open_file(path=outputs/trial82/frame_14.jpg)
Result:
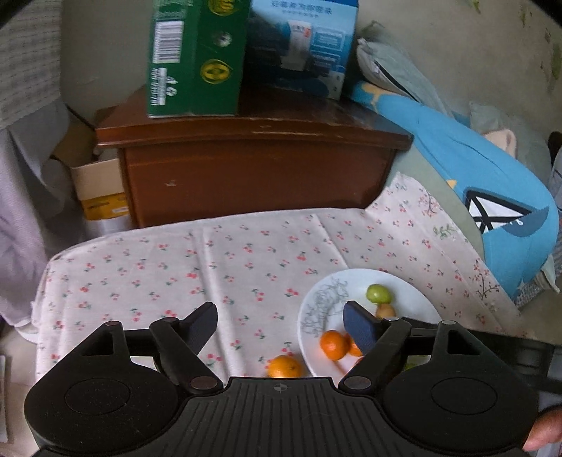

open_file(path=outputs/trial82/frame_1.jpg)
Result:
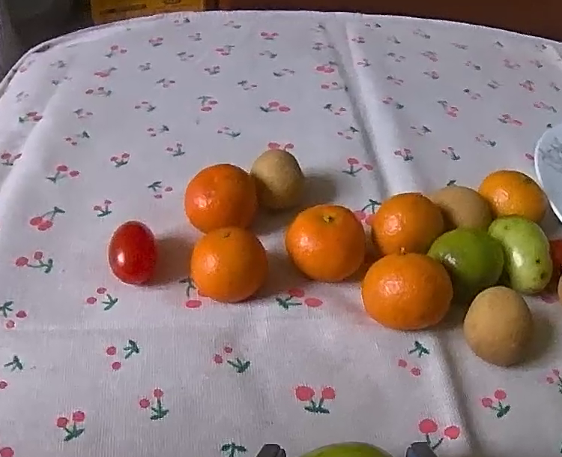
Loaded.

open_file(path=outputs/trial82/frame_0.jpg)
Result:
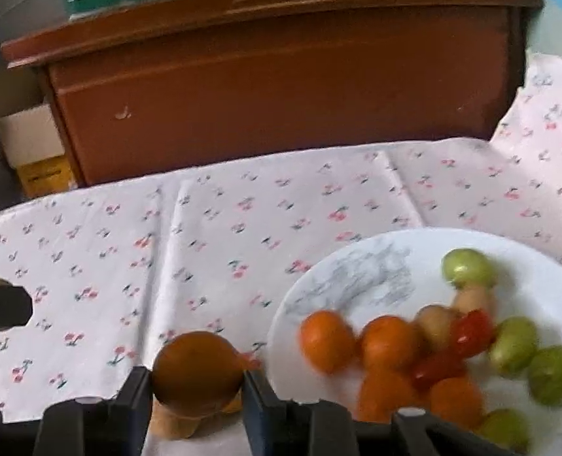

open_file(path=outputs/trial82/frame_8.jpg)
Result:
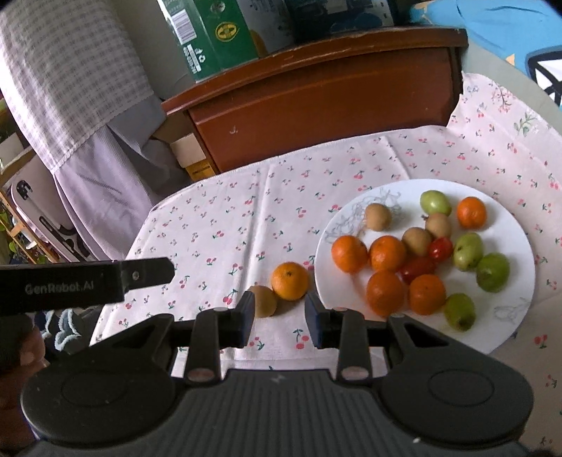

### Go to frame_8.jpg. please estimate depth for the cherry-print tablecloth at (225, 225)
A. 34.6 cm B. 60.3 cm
A

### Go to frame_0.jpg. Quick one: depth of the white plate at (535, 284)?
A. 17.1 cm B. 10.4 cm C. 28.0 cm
C

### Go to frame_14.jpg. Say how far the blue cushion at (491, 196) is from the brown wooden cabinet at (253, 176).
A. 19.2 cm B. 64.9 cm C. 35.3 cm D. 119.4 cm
C

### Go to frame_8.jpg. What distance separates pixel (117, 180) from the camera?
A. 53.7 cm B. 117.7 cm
A

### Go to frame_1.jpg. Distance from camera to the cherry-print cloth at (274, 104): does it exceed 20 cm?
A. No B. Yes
B

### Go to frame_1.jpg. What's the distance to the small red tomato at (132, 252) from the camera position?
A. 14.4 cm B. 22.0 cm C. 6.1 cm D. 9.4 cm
B

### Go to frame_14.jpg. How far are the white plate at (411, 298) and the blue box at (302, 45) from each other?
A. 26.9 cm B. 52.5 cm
B

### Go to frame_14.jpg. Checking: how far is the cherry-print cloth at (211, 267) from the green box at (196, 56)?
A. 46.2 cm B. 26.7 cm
B

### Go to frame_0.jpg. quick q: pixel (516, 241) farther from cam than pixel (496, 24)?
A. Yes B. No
B

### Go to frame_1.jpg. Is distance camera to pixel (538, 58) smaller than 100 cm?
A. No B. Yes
B

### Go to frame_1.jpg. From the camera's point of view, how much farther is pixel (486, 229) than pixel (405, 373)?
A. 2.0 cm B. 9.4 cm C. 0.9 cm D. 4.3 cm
D

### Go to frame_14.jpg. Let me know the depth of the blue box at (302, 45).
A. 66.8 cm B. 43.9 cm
B

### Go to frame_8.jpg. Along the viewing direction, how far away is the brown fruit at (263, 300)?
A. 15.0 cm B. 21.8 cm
B

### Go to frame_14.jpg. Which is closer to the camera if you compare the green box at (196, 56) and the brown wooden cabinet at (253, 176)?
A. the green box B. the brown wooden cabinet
A

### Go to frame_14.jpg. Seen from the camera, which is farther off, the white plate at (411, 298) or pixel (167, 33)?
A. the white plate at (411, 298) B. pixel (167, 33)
A

